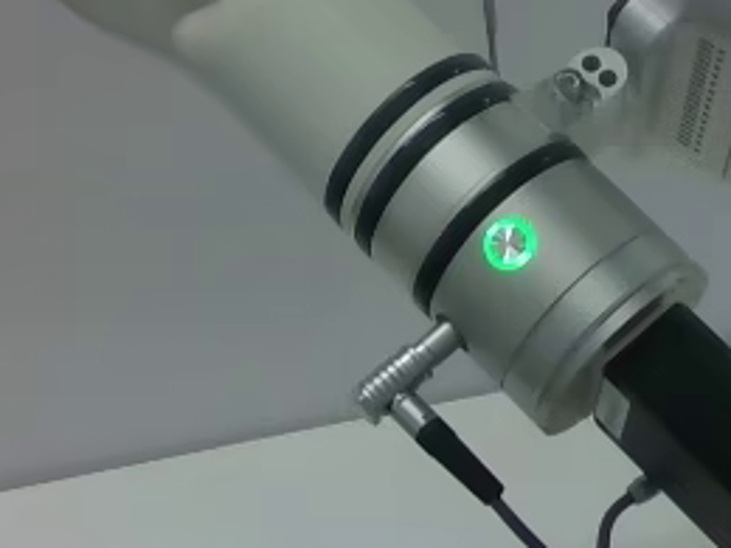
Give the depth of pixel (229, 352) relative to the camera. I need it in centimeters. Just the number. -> 81.9
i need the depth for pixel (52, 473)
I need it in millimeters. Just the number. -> 810
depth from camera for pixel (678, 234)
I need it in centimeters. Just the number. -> 87.0
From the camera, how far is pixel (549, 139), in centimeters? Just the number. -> 45.7
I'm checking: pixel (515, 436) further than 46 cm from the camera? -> Yes
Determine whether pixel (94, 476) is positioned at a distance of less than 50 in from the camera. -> Yes
